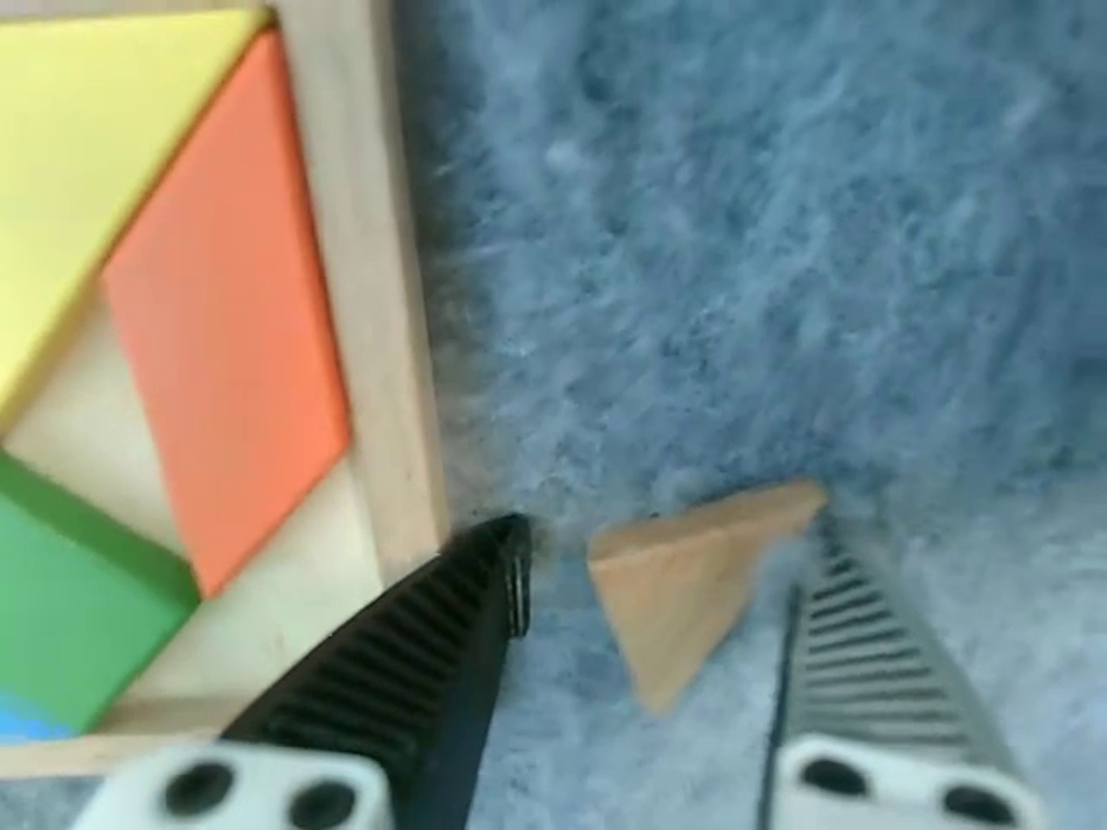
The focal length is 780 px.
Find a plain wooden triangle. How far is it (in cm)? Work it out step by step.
Location: (694, 580)
Opposite edges: (636, 522), (745, 605)
Size in pixels = sqrt((745 - 636)**2 + (605 - 522)**2) = 137 px
Physical size ~ 2.0 cm
Depth = focal length * physical size / size in pixels = 780 * 2.0 / 137 = 11.4 cm
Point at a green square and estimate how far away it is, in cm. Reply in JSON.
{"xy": [71, 599], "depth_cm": 11.2}
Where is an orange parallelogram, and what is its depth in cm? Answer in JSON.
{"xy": [223, 329], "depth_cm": 9.3}
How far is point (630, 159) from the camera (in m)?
0.093
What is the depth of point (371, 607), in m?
0.100
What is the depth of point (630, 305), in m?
0.101
